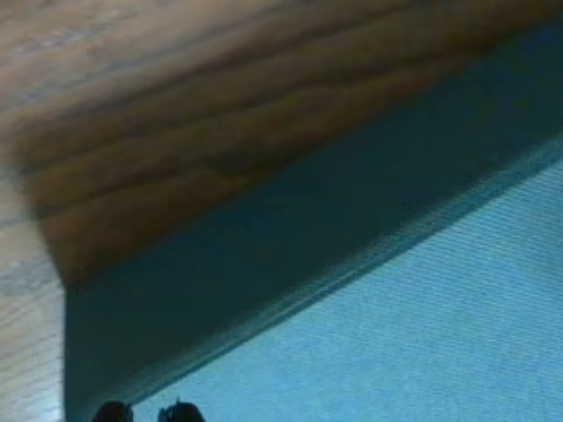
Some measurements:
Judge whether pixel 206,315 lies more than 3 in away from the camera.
Yep.
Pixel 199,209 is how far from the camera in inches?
8.3 in.
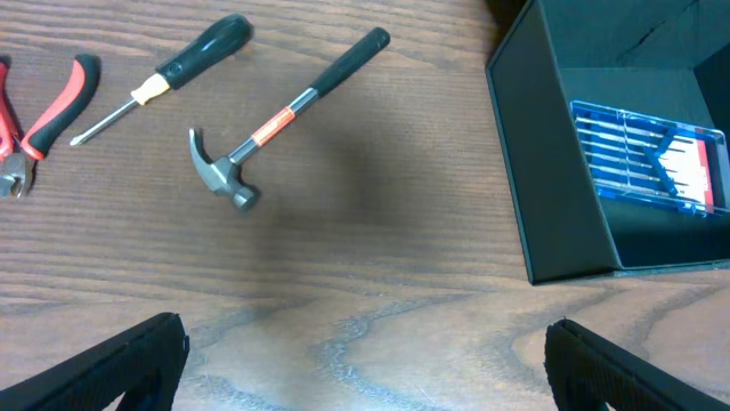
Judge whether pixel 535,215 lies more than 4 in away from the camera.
Yep.
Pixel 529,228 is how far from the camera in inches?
10.1 in.
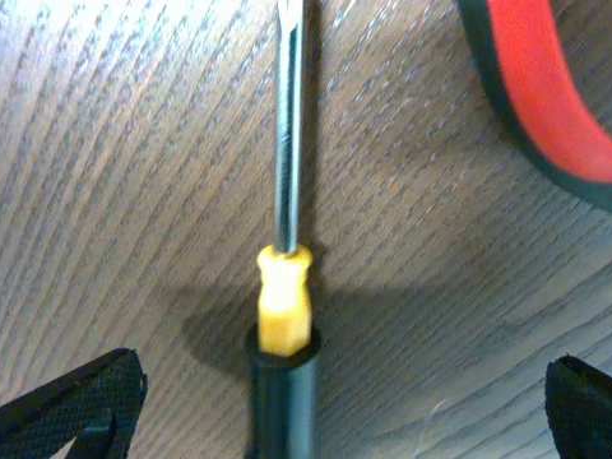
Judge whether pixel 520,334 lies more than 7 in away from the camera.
Nope.
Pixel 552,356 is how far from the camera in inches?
4.5 in.
